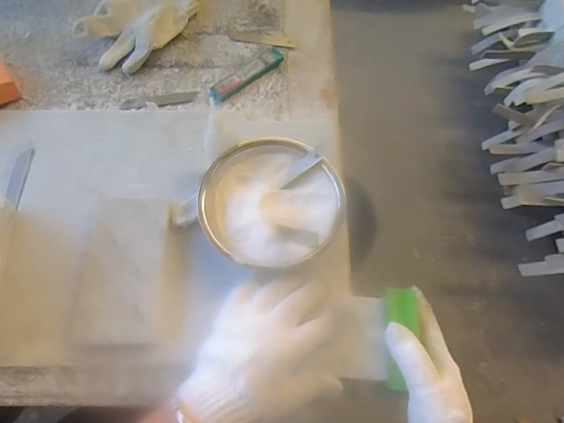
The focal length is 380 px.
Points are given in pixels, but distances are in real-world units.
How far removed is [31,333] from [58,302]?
0.131 feet

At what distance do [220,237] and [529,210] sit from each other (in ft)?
3.969

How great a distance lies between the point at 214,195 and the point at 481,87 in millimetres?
1375

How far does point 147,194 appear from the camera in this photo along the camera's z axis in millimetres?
425

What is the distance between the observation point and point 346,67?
162.0 cm

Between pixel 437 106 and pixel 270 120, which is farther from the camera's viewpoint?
pixel 437 106

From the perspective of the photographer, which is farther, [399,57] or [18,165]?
[399,57]

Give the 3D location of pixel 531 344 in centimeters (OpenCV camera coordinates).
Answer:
(81.3, 43.5, 127.6)

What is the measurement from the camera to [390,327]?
366 mm

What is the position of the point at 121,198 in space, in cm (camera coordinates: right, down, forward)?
(-17.7, -1.4, 41.4)

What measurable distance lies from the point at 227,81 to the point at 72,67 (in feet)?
0.732

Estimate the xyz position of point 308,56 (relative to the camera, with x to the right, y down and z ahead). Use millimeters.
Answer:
(39, -226, 549)

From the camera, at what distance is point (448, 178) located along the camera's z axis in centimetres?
143.9

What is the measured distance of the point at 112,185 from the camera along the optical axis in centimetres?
42.5

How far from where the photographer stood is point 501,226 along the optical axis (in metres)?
1.304

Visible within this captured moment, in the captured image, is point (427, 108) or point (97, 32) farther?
point (427, 108)

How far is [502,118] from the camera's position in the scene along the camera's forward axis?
1362 mm

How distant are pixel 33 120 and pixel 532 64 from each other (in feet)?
4.761

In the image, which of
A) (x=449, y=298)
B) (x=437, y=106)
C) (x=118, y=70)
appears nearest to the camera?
(x=118, y=70)

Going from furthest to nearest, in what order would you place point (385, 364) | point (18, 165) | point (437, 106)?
point (437, 106) > point (18, 165) > point (385, 364)

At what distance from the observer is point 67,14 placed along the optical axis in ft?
1.845

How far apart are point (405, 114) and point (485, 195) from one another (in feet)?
1.513

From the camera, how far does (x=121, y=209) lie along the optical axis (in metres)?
0.406
